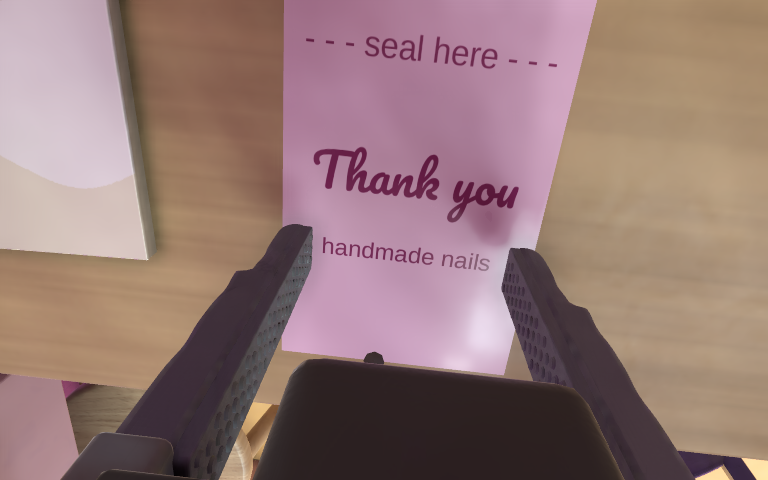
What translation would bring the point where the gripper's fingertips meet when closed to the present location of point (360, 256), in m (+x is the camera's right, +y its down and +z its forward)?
(-0.018, 0.000, 0.021)

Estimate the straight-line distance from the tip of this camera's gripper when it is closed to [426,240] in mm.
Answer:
20

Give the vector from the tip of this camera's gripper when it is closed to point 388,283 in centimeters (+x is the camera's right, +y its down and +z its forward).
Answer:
(-0.7, 1.2, 2.6)

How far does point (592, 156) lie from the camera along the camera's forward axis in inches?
6.64

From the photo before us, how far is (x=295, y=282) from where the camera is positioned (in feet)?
0.463

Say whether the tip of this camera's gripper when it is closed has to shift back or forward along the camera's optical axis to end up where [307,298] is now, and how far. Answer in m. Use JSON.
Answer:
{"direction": "forward", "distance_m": 0.031}

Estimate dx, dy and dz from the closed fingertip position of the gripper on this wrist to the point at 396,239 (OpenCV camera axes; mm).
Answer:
(-4, -7, 18)

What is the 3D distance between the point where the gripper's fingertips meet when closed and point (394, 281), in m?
0.028

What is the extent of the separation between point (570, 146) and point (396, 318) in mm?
97

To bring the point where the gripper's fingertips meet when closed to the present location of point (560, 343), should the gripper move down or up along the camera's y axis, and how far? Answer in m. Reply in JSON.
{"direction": "down", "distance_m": 0.019}

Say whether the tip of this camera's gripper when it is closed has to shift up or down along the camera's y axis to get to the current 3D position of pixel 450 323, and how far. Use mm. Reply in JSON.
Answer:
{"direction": "down", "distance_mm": 29}

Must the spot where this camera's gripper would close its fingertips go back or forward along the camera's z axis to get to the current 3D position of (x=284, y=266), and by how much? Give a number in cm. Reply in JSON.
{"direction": "back", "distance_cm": 3.2}

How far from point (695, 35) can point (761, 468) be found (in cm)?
151.3

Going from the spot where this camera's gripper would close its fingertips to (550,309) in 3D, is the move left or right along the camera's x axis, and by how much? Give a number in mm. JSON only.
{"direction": "right", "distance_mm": 36}

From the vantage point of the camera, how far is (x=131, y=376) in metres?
0.222

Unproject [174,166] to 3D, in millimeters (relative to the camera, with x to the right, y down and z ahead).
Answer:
(-80, -28, 179)

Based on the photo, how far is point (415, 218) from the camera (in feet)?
0.597

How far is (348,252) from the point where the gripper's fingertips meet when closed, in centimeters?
3.1

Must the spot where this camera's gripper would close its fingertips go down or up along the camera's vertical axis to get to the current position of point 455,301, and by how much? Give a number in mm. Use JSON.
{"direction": "down", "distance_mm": 19}

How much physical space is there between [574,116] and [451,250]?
0.216ft
